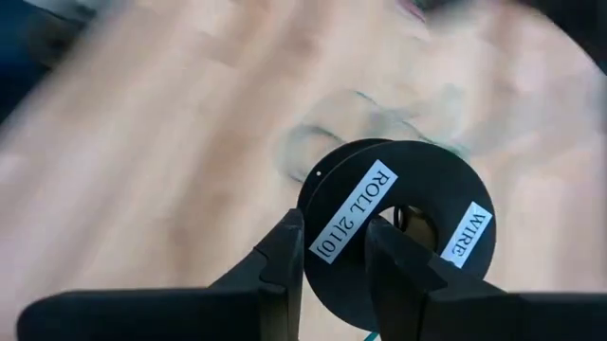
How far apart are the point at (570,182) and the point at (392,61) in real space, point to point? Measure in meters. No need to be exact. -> 0.29m
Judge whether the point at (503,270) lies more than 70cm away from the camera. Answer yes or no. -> no
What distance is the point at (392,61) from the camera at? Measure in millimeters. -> 439mm
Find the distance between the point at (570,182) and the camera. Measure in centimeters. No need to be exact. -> 41cm
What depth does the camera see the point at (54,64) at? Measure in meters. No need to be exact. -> 0.35m
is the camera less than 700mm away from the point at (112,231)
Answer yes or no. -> yes
